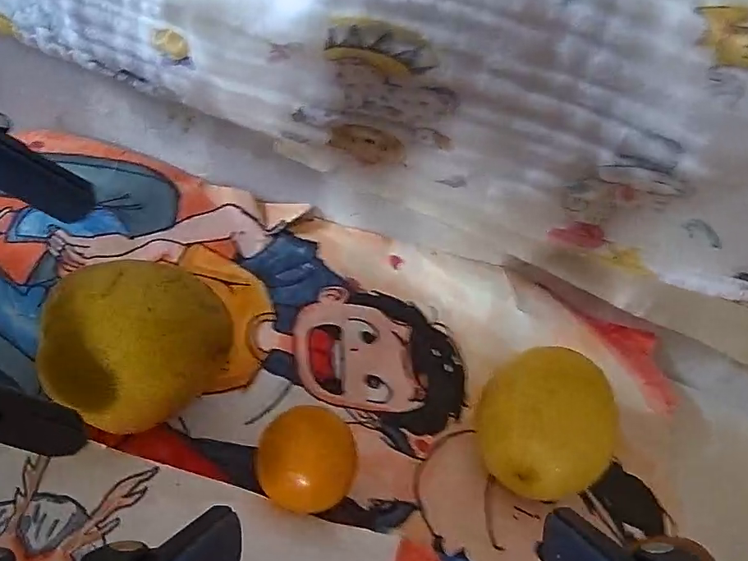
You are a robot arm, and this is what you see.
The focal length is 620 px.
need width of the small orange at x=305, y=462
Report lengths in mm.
32 mm
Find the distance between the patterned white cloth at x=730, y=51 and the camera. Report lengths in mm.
160 mm
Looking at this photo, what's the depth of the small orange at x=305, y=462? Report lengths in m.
0.183 m
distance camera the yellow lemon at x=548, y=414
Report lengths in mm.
209 mm
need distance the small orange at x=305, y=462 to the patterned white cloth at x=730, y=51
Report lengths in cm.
19.3 cm
